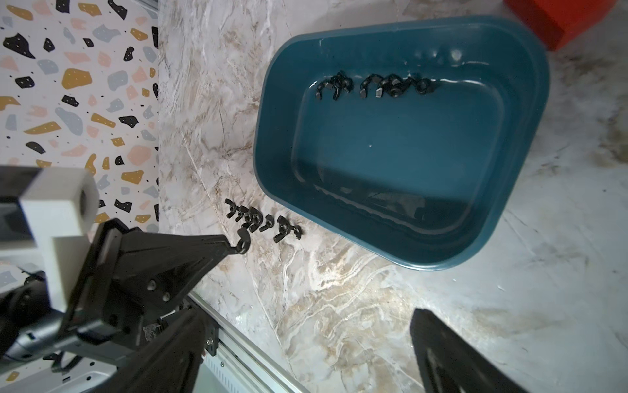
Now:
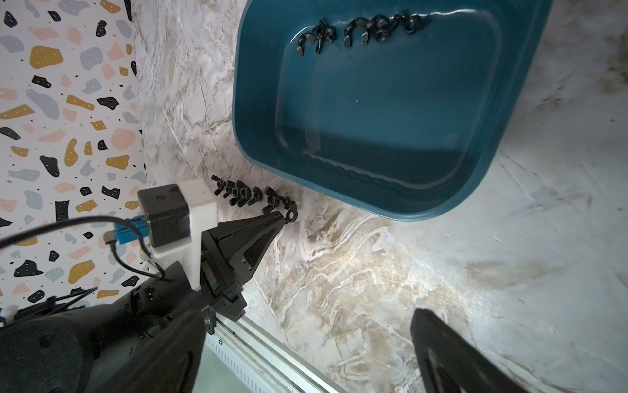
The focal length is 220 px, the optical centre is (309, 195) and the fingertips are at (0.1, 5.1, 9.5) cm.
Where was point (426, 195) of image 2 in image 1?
[433, 240]
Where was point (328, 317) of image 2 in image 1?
[334, 349]
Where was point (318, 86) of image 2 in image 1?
[334, 128]
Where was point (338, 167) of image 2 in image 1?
[349, 204]
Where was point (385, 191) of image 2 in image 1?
[394, 233]
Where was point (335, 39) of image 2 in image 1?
[352, 90]
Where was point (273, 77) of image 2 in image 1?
[292, 115]
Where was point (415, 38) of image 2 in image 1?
[425, 98]
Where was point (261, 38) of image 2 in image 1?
[284, 82]
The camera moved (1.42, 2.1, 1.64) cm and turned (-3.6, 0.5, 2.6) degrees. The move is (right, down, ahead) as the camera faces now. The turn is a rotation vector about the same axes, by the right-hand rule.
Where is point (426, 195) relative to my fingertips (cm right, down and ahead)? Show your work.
Match in image 1: (433, 240)
Lens distortion: small, but non-square pixels can throw off triangulation
Estimated depth ~ 18.7 cm
Right of the camera = (x - centre x) * depth / focal length = (426 - 309) * 18.7 / 220 = 9.9 cm
Down from the camera = (y - centre y) * depth / focal length = (195 - 195) * 18.7 / 220 = 0.0 cm
From the fingertips = (right, down, depth) - fingertips = (9.9, 0.0, 18.7) - (0.1, 5.1, 9.5) = (9.8, -5.1, 9.2) cm
Would closing now pinch that exact spot? no
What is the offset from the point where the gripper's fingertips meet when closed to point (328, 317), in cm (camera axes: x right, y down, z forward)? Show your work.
Match in image 1: (334, 349)
Lens distortion: small, but non-square pixels can throw off triangulation
Estimated depth ~ 28.6 cm
Right of the camera ~ 2.5 cm
Down from the camera ~ 14.8 cm
From the fingertips = (right, down, depth) - fingertips = (2.5, 14.8, 28.6) - (0.1, 5.1, 9.5) = (2.4, 9.7, 19.1) cm
Would closing now pinch that exact spot? no
